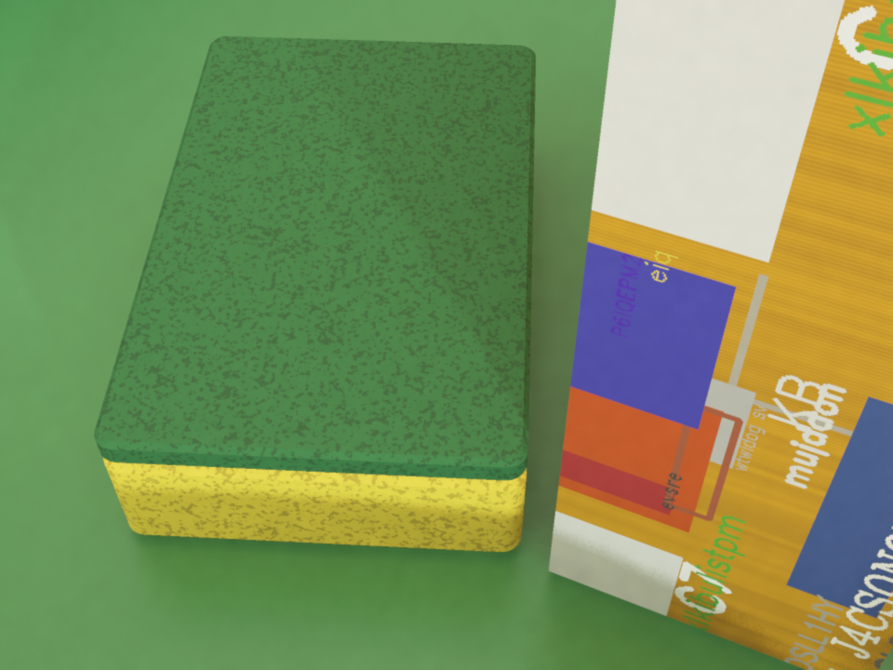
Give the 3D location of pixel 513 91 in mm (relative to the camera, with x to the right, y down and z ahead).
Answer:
(14, -52, 260)

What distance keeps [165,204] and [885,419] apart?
0.474 ft

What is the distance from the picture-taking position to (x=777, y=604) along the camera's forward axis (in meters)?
0.20

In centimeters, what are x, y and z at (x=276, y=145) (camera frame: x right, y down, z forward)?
(-3.5, -3.9, 25.0)

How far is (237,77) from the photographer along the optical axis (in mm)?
264

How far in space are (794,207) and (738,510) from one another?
2.44 inches

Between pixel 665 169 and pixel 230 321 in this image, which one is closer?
pixel 665 169

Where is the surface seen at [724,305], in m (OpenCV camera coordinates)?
(0.035, -0.004, 0.152)

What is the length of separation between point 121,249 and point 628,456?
0.14m

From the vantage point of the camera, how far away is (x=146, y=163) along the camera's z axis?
292mm

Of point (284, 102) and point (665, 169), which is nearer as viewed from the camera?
point (665, 169)

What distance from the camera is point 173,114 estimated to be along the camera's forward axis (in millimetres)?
303

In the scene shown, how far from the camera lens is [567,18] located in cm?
32.8

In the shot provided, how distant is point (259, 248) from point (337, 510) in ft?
0.17

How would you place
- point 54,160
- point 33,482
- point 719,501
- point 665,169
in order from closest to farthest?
point 665,169, point 719,501, point 33,482, point 54,160

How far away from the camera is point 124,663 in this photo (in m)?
0.21

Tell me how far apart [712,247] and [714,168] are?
12mm

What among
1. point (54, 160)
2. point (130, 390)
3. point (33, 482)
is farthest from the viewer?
point (54, 160)

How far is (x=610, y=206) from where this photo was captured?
0.15m

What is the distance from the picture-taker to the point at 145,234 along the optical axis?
27.7 cm

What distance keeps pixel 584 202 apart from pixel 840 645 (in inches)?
4.81

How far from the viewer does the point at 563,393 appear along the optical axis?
0.25 m
